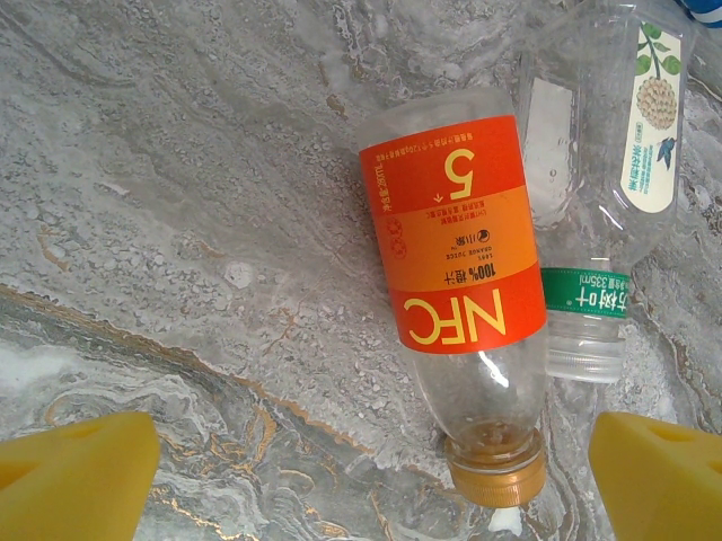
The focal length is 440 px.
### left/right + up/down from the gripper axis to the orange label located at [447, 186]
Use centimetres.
2.4 centimetres right, 3.5 centimetres up

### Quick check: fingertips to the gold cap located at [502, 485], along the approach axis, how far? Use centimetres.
5.1 centimetres

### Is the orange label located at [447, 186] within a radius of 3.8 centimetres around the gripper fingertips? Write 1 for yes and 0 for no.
0

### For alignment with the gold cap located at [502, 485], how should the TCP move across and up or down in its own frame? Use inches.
2.0 inches right, 3.1 inches down

